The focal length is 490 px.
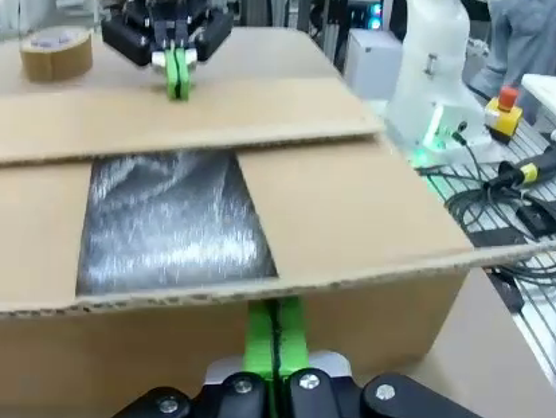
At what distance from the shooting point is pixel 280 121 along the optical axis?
0.376 m

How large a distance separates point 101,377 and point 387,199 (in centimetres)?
21.3

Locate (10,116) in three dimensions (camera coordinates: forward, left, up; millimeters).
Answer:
(355, 221, 76)

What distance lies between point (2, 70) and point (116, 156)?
0.511 metres

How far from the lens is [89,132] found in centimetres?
34.1

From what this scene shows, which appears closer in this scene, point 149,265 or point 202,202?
point 149,265

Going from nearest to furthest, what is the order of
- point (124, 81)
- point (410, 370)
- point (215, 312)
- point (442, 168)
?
point (215, 312) → point (410, 370) → point (124, 81) → point (442, 168)

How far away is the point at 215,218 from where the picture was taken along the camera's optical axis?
0.290 metres

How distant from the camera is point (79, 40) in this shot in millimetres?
656

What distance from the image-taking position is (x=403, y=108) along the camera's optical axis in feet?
2.765

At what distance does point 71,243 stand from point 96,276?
31 millimetres

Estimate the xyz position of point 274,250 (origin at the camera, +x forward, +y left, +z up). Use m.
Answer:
(0.274, 0.002, -0.023)

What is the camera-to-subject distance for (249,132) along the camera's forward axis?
35.4cm

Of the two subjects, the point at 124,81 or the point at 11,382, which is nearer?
the point at 11,382

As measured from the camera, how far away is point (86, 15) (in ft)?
12.631

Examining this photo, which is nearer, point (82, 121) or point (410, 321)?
point (410, 321)

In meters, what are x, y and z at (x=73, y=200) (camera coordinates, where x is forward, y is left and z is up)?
(0.286, 0.128, 0.004)

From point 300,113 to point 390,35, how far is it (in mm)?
2046

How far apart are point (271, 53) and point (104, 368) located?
2.106 ft

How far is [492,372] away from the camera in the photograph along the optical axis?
1.108 feet

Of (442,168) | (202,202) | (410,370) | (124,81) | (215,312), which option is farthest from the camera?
(442,168)

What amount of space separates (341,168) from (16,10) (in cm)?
371.6

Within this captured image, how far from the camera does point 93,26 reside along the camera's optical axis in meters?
3.701
